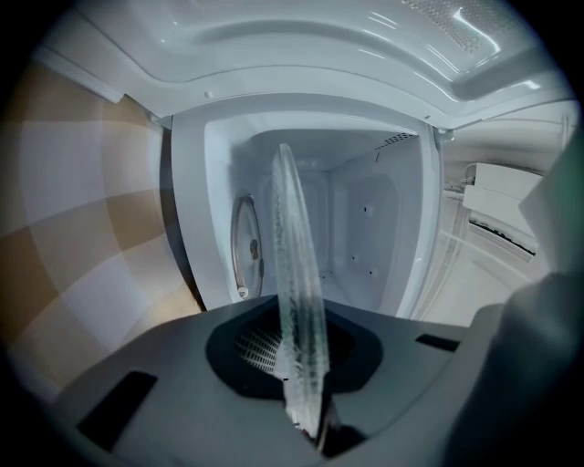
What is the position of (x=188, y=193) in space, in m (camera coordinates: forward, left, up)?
(0.078, 0.070, 0.025)

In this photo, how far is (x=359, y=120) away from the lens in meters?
0.082

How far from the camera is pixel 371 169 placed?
0.552 feet

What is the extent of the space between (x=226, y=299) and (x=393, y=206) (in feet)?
0.653

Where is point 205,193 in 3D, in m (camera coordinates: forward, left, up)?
(0.081, 0.058, 0.024)

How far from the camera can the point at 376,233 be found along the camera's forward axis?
0.645ft

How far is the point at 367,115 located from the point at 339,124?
2.2cm

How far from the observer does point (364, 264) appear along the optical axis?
0.240m

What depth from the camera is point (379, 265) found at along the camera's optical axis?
0.614ft

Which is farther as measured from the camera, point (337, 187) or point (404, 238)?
point (337, 187)

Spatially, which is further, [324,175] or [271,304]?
[324,175]

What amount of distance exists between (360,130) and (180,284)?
19.9cm

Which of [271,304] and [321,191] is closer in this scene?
[271,304]

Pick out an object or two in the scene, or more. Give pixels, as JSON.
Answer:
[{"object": "plate", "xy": [297, 273]}, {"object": "round ring", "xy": [244, 248]}]

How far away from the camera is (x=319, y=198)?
35.6 cm

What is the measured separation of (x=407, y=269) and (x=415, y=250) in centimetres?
2.4

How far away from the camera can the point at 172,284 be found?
0.260 ft

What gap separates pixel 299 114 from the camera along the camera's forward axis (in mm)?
76
